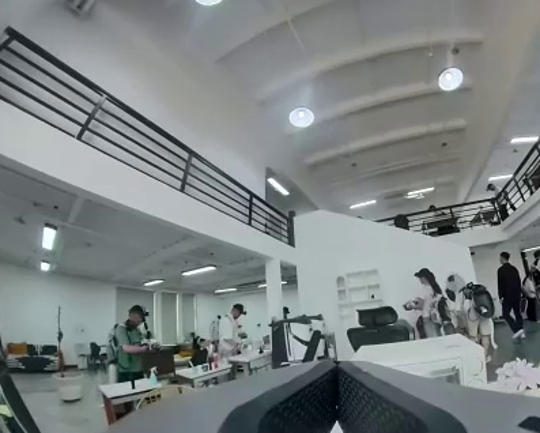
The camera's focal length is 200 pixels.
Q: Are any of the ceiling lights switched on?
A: Yes, several are lit.
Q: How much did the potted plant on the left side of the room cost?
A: The photo does not show the plant's price, so its cost cannot be determined.
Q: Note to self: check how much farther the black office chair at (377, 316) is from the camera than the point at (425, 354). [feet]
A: 2.8
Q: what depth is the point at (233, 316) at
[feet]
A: 11.3
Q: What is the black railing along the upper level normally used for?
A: It is normally used to keep people from falling over the edge.
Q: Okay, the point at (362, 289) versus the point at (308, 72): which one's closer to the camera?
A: point at (362, 289)
